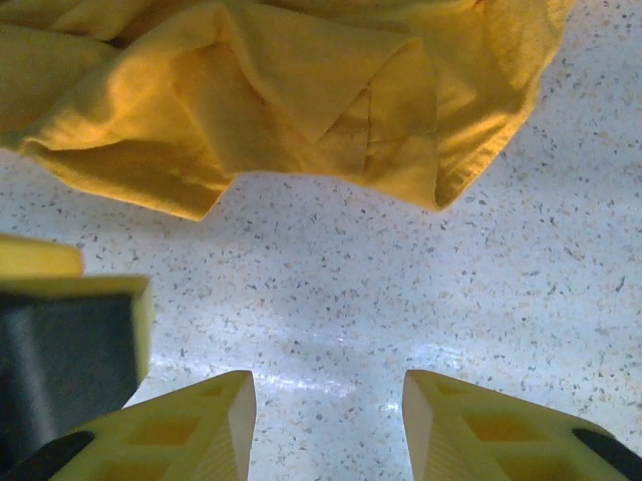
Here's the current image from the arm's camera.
[request] Camera distance of the spot at (155,80)?
[reply] 17.1cm
[request] Camera distance of the spot at (577,260)?
[reply] 19.1cm
[request] Camera distance of the spot at (217,450)?
[reply] 6.5cm
[request] Camera distance of the spot at (127,89)?
[reply] 16.6cm
